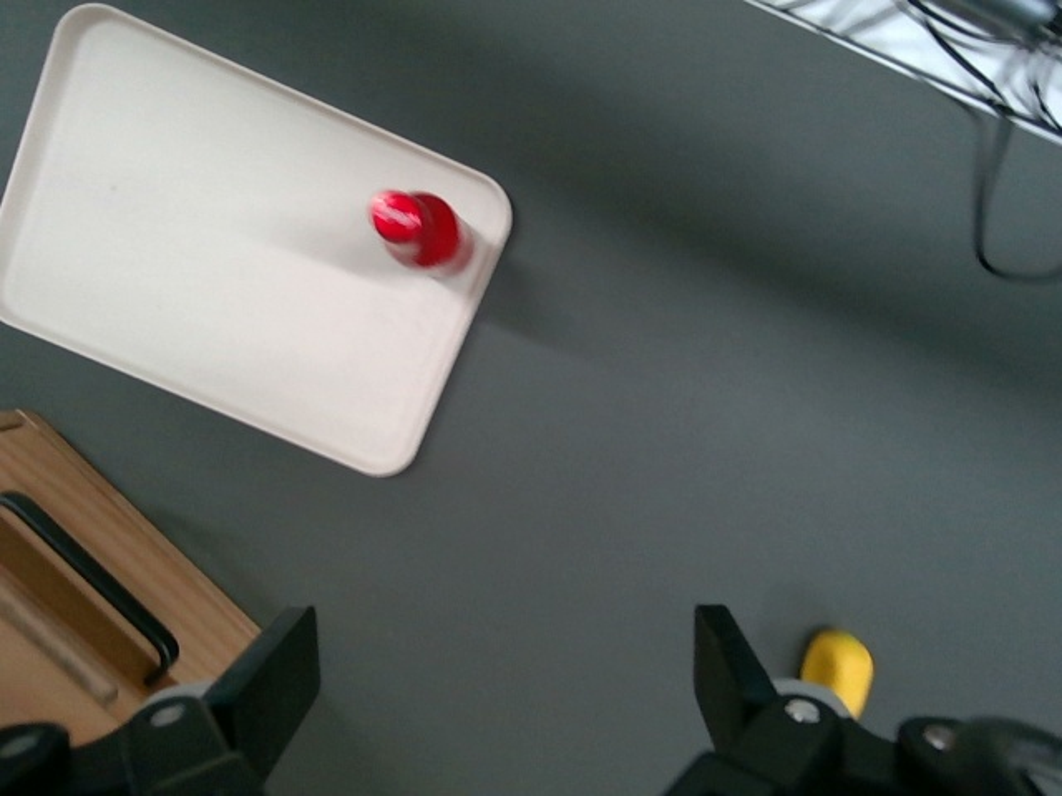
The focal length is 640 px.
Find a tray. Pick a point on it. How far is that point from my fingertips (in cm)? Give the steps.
Where the fingertips would meet: at (498, 618), depth ~ 15.5 cm
Tray: at (189, 244), depth ~ 52.4 cm
Forward = object depth - fingertip depth = 52.4 - 15.5 = 36.9 cm
Right of the fingertips ~ -27.8 cm
Down from the fingertips ~ -18.0 cm
Straight-line distance = sqrt(forward**2 + right**2 + down**2) = sqrt(36.9**2 + (-27.8)**2 + (-18.0)**2) = 49.6 cm
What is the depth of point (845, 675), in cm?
54.5
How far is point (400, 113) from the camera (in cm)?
51.3
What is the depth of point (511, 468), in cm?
55.8
